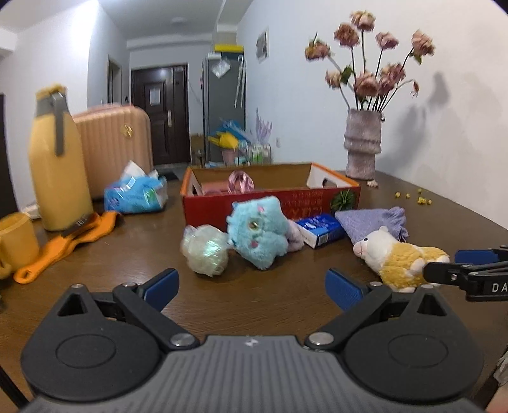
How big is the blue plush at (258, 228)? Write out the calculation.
Actual size ≈ 9.0 cm
Opposite edges: (253, 199), (265, 269)
Apparent size = sqrt((265 - 253)^2 + (269 - 199)^2) = 71 px
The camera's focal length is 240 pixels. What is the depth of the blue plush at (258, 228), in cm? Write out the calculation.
Distance from the camera = focal length * actual size / apparent size = 240 * 9.0 / 71 = 30.4 cm
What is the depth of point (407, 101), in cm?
68.4
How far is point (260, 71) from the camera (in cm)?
221.1
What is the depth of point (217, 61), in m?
2.643
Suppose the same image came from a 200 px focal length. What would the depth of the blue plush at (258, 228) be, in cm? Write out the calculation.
Distance from the camera = focal length * actual size / apparent size = 200 * 9.0 / 71 = 25.4 cm
